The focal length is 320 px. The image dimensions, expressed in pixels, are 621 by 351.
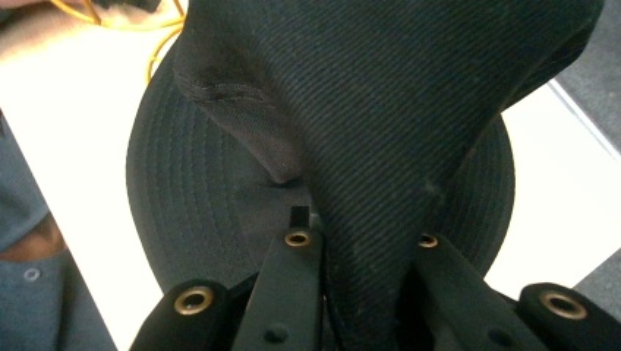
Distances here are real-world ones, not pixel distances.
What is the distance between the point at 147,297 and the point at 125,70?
282mm

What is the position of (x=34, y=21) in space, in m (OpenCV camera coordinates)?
(-0.364, -0.204, 0.419)

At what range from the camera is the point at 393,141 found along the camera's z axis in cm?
6.4

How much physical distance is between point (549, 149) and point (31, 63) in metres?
0.670

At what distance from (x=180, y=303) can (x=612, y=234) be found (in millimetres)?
502

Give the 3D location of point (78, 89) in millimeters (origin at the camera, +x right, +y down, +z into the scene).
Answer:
(-292, -108, 399)

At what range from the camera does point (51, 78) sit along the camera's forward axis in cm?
40.1

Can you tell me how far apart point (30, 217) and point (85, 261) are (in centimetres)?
9.5

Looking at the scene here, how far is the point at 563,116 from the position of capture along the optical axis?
412 millimetres

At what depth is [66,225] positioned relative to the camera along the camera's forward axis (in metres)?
0.359

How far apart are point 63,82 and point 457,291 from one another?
501 millimetres

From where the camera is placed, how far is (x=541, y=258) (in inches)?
14.49

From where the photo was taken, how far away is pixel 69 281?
1.183 ft

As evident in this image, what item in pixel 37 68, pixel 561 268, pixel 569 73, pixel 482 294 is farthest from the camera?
pixel 569 73

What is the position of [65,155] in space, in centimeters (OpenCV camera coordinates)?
(-29.3, -2.3, 37.8)

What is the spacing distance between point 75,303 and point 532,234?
1.751 feet

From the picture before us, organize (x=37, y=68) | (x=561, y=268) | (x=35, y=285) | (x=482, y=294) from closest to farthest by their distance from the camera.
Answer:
(x=482, y=294) → (x=35, y=285) → (x=561, y=268) → (x=37, y=68)

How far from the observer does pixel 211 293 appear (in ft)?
0.203

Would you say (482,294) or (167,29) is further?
(167,29)

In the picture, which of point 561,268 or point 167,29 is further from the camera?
point 167,29

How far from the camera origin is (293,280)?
0.065 metres

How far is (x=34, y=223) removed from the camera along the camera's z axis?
0.367 m

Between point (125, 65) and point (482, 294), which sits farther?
point (125, 65)
